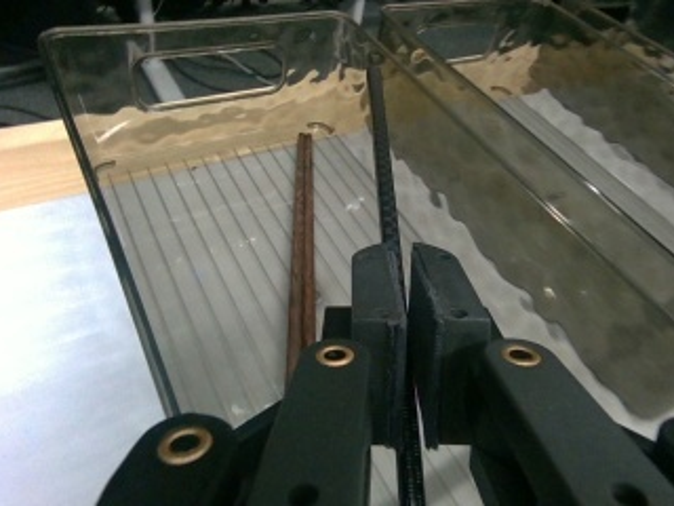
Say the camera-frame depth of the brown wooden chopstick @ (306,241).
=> roughly 24.3cm
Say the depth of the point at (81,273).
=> roughly 21.5cm
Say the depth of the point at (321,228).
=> roughly 25.3cm
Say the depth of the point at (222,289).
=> roughly 22.0cm
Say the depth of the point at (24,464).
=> roughly 16.5cm
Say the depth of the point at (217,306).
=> roughly 21.4cm
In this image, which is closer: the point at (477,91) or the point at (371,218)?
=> the point at (477,91)
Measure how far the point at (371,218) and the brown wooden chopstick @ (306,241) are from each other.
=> roughly 4.4cm
